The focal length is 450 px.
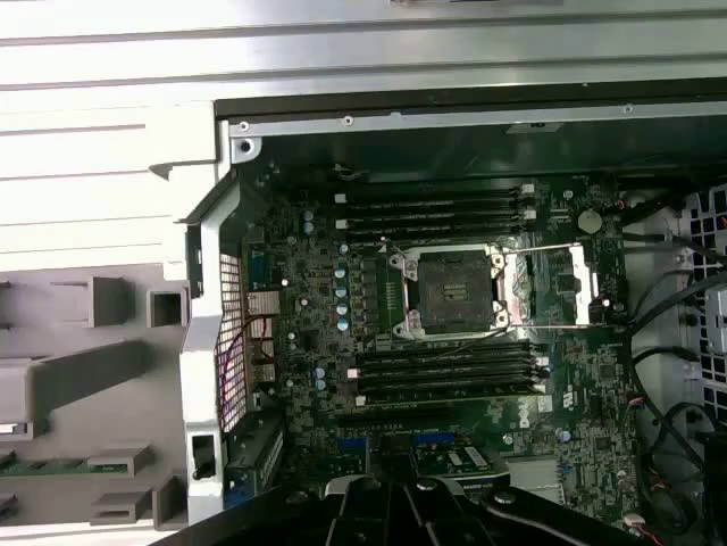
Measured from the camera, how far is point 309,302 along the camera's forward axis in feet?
1.175

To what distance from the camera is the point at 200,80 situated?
38.6 centimetres

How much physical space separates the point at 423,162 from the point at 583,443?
0.259m

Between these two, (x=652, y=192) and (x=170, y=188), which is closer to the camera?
(x=170, y=188)

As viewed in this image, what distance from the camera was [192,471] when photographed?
0.209 metres

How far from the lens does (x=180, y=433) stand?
1.219 ft

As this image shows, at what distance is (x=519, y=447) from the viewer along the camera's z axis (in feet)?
1.187

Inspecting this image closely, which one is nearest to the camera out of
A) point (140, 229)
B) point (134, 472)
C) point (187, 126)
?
point (187, 126)

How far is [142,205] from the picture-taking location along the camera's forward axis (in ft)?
1.254

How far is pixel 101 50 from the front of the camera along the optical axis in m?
0.385

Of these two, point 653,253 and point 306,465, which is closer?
point 306,465

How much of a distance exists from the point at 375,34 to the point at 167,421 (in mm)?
372

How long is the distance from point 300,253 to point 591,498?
0.308 metres

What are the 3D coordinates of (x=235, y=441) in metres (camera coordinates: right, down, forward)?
(-0.079, 0.104, 0.283)

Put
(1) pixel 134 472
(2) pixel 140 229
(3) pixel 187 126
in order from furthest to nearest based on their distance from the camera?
(2) pixel 140 229 → (1) pixel 134 472 → (3) pixel 187 126

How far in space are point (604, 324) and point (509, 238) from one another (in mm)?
106

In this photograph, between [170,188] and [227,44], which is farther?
[227,44]

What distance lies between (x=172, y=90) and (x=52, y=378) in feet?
0.836

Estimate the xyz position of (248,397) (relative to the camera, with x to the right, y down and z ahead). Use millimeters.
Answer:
(-82, 87, 327)

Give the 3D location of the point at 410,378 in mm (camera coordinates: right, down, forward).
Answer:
(39, 80, 359)

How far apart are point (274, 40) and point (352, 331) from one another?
0.847ft

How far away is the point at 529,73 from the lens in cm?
38.5

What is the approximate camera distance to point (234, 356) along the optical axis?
29.6 cm
